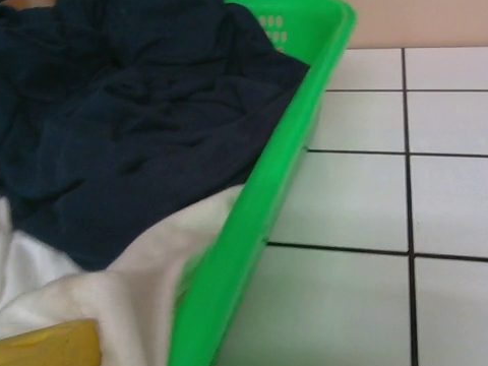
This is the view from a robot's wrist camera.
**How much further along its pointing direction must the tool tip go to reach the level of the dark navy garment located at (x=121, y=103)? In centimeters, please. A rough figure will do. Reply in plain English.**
Estimated 15 centimetres.

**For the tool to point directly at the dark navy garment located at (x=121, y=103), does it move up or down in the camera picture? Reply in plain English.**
Needs to go up.

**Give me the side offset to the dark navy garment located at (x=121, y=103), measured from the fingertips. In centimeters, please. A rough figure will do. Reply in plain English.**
Approximately 10 centimetres to the left.

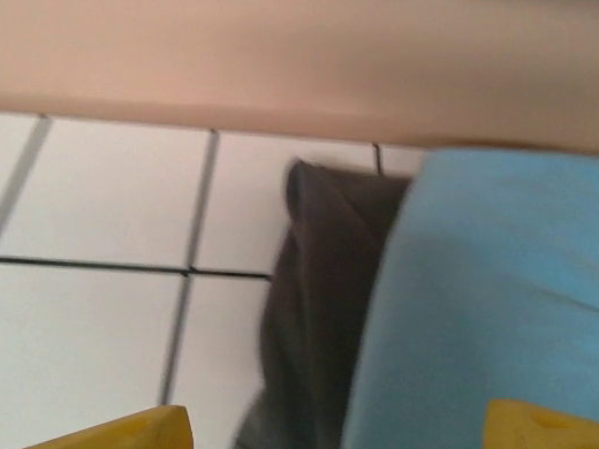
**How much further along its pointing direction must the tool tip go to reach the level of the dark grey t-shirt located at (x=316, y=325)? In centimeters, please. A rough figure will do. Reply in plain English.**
Estimated 8 centimetres.

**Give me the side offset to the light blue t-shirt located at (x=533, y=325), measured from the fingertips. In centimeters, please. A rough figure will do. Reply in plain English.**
Approximately 9 centimetres to the right.

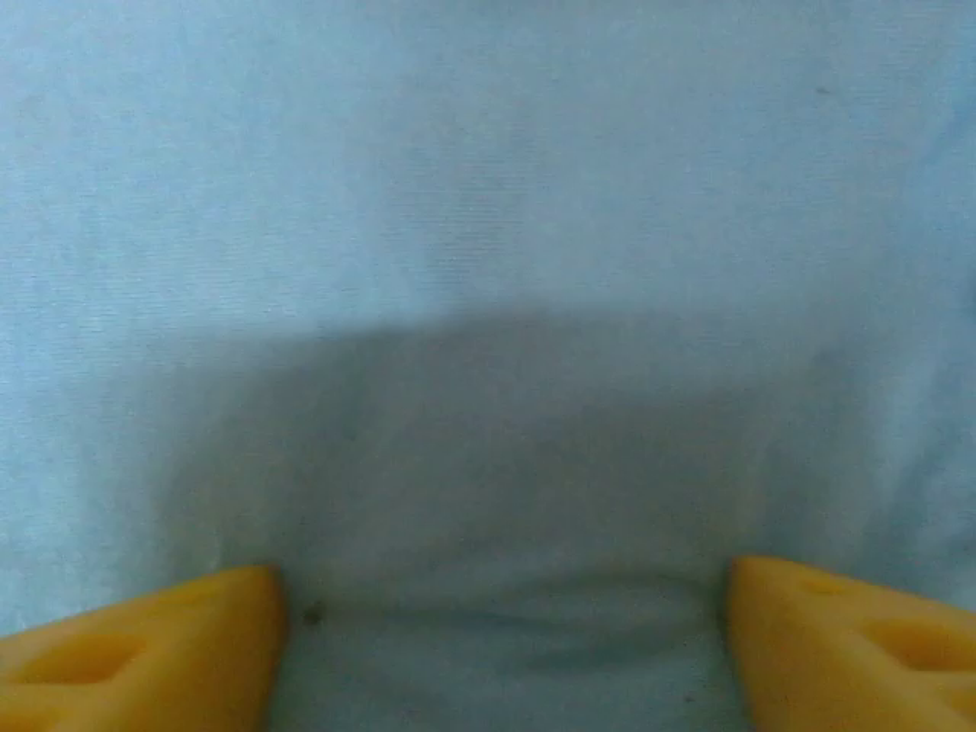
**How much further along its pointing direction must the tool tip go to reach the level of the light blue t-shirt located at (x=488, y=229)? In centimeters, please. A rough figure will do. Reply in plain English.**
Estimated 2 centimetres.

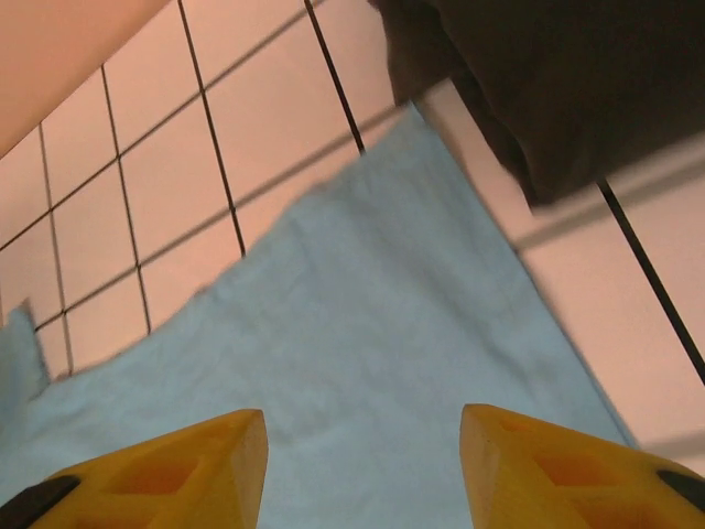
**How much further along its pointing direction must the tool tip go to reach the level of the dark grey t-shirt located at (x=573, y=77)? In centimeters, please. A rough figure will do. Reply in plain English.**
Estimated 13 centimetres.

